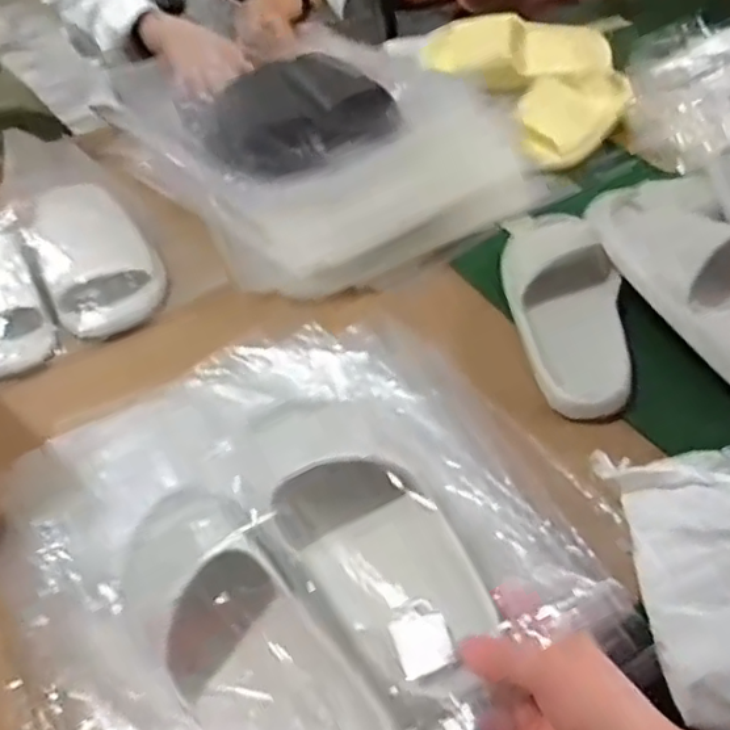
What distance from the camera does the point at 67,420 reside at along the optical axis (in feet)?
2.466

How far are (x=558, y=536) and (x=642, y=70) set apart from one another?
89.2 cm

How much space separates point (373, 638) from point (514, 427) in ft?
0.839

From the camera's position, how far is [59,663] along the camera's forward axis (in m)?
0.550

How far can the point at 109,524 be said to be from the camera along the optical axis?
0.623 metres

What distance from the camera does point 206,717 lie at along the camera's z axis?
1.571 feet

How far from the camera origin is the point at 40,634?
0.571 m

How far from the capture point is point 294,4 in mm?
1253

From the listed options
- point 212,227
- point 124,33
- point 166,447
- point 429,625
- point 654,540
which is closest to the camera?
point 429,625

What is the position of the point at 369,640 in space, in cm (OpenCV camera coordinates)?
(0.4, 16.6, 46.9)

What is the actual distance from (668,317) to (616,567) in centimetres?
24.2

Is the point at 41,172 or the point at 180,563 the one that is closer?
the point at 180,563

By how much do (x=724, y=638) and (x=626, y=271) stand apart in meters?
0.342

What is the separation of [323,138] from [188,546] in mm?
536

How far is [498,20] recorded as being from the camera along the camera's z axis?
3.448 ft

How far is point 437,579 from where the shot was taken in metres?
0.478

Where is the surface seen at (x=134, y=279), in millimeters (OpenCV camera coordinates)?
(-233, -88, 822)

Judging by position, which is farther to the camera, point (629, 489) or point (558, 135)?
point (558, 135)

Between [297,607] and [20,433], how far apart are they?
0.376 metres

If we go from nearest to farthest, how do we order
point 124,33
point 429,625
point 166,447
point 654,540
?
point 429,625
point 654,540
point 166,447
point 124,33

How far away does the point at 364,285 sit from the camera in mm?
829

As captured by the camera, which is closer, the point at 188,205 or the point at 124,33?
the point at 188,205

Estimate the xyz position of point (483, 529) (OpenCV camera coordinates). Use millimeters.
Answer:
(93, 126, 584)
